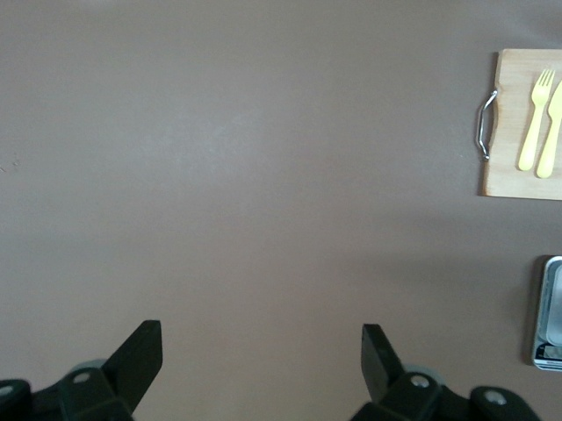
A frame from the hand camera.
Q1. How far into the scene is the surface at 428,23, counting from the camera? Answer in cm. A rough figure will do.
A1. It's 56 cm away.

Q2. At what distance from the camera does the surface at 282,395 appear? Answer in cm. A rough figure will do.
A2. I'd say 66 cm.

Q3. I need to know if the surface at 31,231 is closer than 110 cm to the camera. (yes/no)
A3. yes

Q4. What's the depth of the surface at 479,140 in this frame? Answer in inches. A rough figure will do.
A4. About 23 in from the camera.

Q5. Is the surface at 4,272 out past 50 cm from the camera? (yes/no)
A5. yes

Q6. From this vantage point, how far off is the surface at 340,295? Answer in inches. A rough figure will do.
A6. It's 25 in away.

